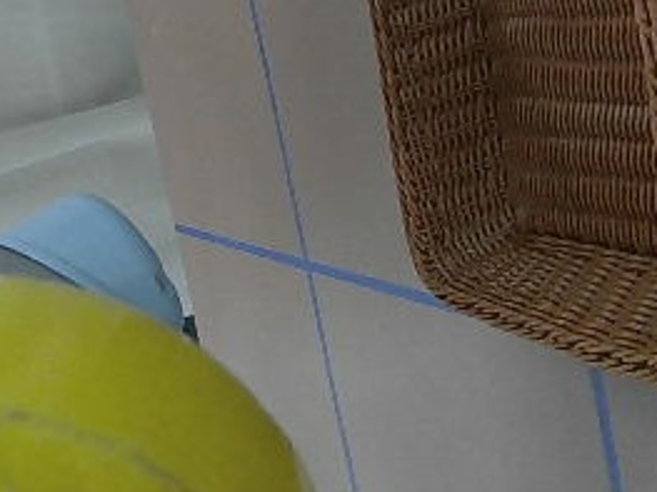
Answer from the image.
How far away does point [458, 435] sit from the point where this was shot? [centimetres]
~91.2cm

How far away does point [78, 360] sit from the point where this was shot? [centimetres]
~11.2cm

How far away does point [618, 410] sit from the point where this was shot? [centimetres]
~72.1cm

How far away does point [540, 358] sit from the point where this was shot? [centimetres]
~77.3cm

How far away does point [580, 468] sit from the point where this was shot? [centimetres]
~77.4cm

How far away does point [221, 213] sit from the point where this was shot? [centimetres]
~126.7cm

